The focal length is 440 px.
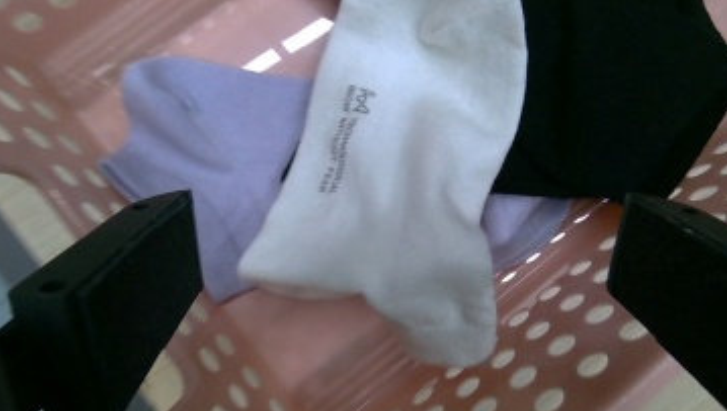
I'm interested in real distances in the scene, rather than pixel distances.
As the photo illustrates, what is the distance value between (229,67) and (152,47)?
0.107ft

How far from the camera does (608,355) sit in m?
0.115

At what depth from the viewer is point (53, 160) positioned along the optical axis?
0.467 feet

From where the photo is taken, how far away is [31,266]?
0.345 feet

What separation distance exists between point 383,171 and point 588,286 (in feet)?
0.266

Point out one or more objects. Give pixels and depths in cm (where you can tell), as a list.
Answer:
- white sock [401,156]
- lilac sock [213,152]: 17.5 cm

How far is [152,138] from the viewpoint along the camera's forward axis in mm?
171

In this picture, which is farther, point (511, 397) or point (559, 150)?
point (559, 150)

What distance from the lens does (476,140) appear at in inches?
5.84

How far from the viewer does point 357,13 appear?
0.163m

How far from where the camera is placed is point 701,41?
166 mm

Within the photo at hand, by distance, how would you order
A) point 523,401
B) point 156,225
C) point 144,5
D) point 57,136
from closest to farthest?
point 156,225
point 523,401
point 57,136
point 144,5

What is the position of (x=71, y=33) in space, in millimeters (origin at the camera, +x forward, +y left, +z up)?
(172, 113, 67)

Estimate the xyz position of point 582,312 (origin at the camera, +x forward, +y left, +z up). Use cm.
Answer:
(13.8, -7.0, -3.4)

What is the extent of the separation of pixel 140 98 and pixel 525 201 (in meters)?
0.150

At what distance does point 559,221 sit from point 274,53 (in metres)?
0.136

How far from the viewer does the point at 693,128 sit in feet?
0.531

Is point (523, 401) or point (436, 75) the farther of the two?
point (436, 75)
